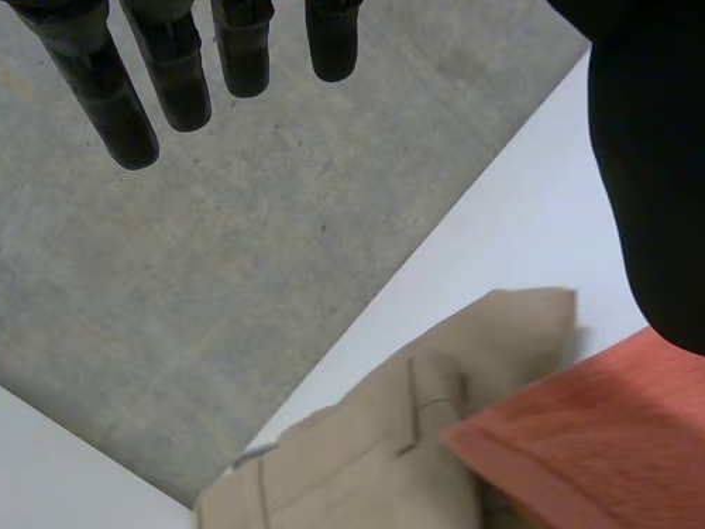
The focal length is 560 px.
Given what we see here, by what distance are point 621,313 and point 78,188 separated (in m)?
0.530

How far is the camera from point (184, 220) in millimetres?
606

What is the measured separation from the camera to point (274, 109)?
1.991ft

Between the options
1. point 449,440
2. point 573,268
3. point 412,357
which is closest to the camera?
point 449,440

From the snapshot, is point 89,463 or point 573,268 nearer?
point 573,268

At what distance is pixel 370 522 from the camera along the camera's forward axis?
8.86 inches

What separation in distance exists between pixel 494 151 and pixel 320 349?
1.020 ft

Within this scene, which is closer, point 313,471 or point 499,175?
point 313,471

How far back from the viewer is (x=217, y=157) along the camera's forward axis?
603 millimetres

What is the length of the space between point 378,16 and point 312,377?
0.409 metres

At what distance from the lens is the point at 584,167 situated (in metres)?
0.444

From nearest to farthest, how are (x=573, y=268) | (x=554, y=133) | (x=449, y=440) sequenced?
(x=449, y=440)
(x=573, y=268)
(x=554, y=133)

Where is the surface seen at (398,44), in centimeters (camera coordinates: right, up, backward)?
(5.1, 24.3, -62.2)

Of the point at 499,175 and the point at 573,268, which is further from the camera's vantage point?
the point at 499,175

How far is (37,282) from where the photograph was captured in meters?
0.587

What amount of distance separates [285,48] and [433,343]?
0.414 m

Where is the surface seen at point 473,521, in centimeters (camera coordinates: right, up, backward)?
(4.1, -8.8, -18.5)

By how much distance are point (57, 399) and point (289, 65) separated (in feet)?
1.477

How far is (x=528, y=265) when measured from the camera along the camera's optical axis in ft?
1.326

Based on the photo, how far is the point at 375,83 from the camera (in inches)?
24.57

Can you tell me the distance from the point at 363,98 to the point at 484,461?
492 mm

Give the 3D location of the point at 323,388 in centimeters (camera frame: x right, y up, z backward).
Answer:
(-3.1, -13.2, -58.2)

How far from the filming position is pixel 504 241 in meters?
0.468
